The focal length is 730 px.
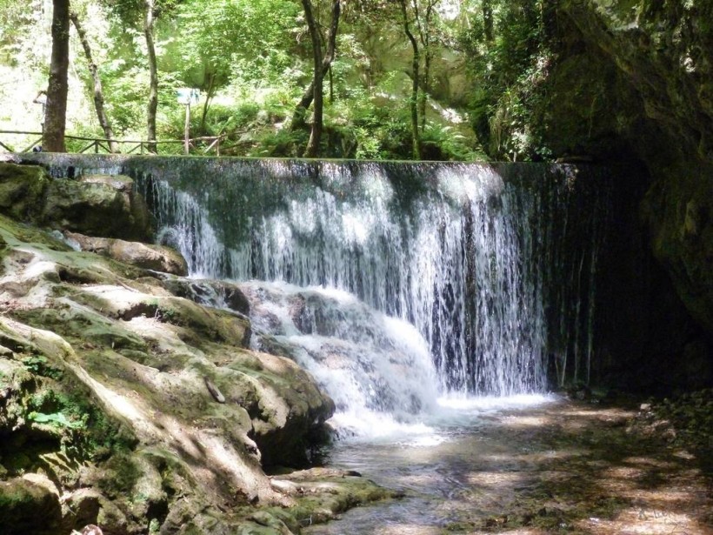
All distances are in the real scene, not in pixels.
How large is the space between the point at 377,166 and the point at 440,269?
1.96 metres

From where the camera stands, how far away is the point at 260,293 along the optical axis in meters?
9.70

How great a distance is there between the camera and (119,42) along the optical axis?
87.2 feet

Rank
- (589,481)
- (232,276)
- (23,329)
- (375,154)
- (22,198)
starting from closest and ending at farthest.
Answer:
(23,329), (589,481), (22,198), (232,276), (375,154)

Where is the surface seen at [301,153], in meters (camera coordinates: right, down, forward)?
(-1.54, -3.18, 20.27)

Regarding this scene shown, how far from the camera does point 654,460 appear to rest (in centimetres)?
734

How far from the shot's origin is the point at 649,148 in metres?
10.8

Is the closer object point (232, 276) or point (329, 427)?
point (329, 427)

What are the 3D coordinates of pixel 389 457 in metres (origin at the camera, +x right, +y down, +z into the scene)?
(0.34, 1.90, 7.29)

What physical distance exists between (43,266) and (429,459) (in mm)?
4120

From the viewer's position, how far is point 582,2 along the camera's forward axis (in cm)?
903

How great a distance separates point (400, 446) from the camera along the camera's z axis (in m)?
7.78

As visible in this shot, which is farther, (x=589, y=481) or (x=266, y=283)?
(x=266, y=283)

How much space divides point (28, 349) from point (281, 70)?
21.6 metres

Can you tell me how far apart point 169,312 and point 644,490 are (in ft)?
14.9

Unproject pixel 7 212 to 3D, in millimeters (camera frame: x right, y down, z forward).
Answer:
(-4405, -691, 9172)

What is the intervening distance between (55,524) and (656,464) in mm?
5842

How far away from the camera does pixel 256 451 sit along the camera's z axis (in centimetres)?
539

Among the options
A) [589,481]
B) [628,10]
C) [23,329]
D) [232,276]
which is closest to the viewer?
[23,329]

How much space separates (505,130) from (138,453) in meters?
11.6

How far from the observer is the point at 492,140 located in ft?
50.0

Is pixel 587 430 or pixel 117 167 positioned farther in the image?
pixel 117 167

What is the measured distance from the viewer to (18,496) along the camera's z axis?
10.5ft
